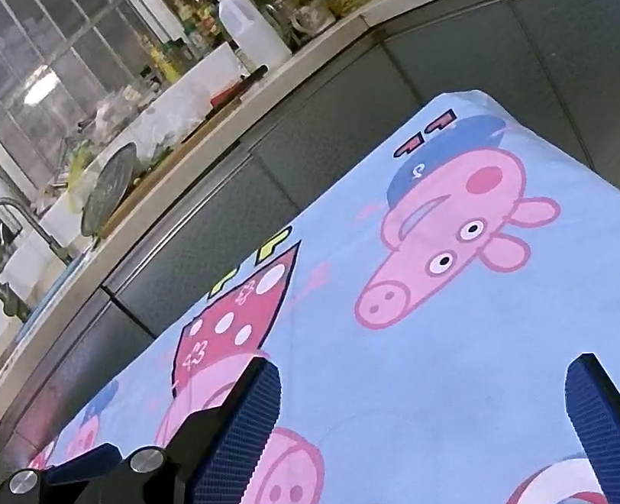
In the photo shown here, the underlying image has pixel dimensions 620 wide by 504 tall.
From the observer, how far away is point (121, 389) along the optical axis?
616 mm

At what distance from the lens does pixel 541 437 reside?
18.4 cm

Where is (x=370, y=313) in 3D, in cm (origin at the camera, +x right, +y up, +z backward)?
(4.3, -4.4, -33.7)

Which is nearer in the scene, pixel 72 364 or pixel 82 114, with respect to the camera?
pixel 72 364

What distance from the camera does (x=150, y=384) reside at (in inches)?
21.49

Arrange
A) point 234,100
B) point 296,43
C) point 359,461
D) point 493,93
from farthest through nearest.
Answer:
point 296,43 > point 234,100 > point 493,93 > point 359,461

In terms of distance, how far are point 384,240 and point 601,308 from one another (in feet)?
0.689

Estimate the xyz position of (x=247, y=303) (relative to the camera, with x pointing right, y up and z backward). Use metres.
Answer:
(-0.067, -0.054, -0.495)

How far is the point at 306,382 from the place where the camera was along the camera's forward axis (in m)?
0.334

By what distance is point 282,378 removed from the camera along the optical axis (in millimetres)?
359

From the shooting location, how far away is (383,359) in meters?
0.295

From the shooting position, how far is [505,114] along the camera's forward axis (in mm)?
406

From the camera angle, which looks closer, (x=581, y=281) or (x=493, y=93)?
(x=581, y=281)

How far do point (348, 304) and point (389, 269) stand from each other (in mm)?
42

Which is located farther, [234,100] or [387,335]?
[234,100]

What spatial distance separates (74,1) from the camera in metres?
1.346

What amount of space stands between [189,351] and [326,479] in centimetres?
30.4

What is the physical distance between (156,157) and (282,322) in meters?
0.916

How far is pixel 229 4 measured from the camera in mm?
1042

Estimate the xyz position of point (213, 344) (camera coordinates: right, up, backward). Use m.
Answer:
(-0.105, -0.097, -0.487)

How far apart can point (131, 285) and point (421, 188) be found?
634 mm

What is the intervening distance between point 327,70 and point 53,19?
1.152 m

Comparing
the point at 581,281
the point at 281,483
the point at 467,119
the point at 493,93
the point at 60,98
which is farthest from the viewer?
the point at 60,98
